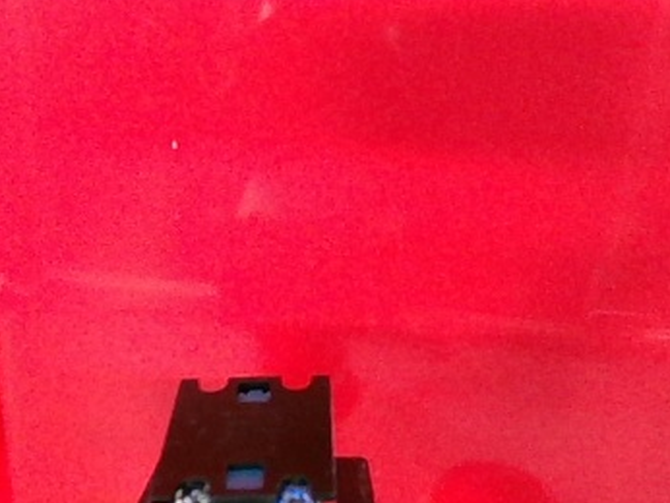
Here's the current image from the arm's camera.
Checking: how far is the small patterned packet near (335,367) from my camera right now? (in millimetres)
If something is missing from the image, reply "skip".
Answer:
skip
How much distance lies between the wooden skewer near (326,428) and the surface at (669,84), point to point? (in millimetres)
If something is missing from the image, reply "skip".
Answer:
skip
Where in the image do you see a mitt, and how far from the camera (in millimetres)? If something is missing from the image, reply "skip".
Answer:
skip
